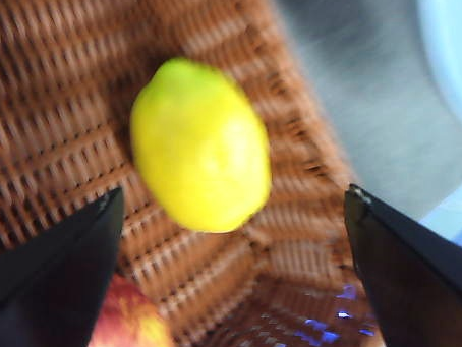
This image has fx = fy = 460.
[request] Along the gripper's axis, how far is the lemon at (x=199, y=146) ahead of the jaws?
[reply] 0.050 m
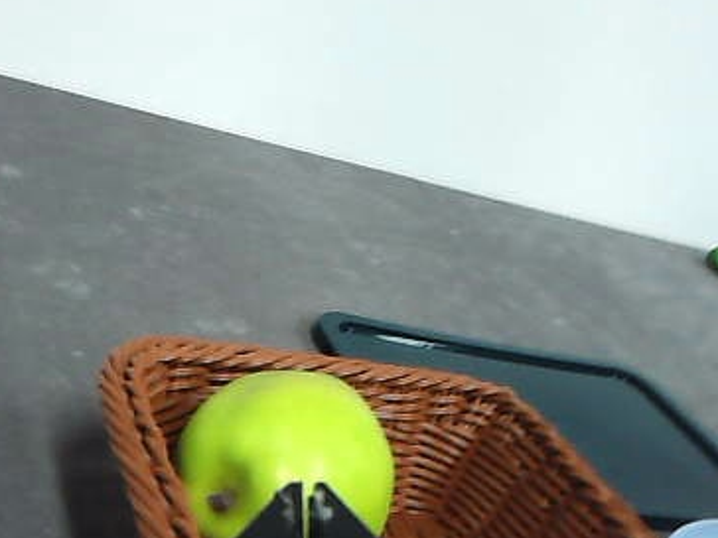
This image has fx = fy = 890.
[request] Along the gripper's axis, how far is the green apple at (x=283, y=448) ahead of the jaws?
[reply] 0.120 m
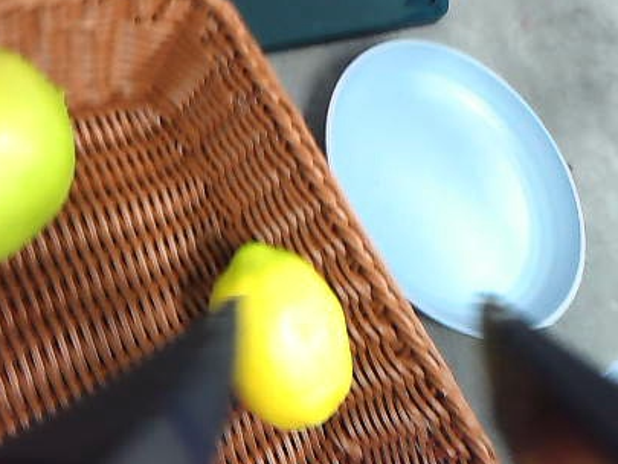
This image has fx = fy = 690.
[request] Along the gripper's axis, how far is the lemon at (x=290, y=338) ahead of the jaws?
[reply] 0.120 m
